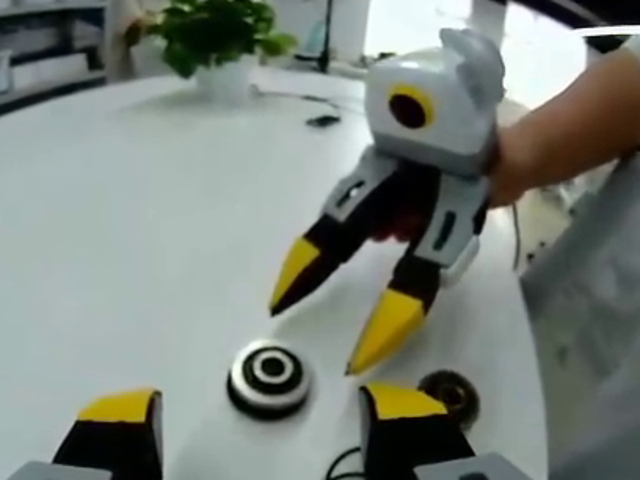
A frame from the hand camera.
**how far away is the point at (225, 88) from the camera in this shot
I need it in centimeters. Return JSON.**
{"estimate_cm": 70.8}

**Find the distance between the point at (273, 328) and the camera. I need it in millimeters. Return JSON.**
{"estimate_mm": 205}

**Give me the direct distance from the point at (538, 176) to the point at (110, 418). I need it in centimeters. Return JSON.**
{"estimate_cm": 30.0}

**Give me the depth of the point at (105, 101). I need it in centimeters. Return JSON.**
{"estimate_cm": 70.3}

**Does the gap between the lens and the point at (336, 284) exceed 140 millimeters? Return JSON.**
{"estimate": true}

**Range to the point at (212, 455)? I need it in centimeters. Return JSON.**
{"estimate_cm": 12.8}

